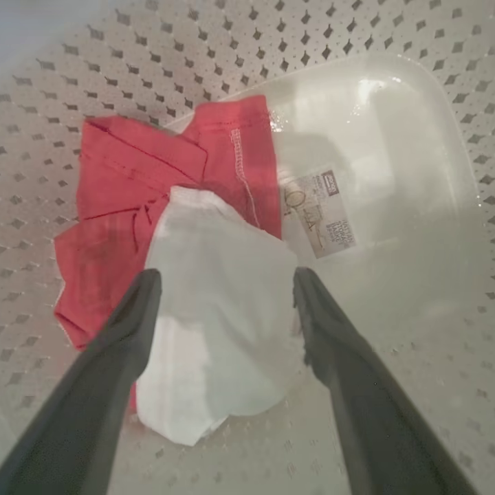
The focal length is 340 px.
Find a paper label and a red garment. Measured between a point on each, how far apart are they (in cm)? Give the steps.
Paper label: pixel (311, 193), depth ≈ 23.9 cm
Red garment: pixel (140, 160), depth ≈ 20.3 cm
Gap in the image plane ≈ 11.1 cm
Depth gap = 23.9 - 20.3 = 3.6 cm
Distance = √(gap in the image plane² + depth gap²) = √(11.1² + 3.6²) = 11.7 cm
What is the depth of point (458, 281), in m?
0.21
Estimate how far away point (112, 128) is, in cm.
18.5
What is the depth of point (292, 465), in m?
0.18
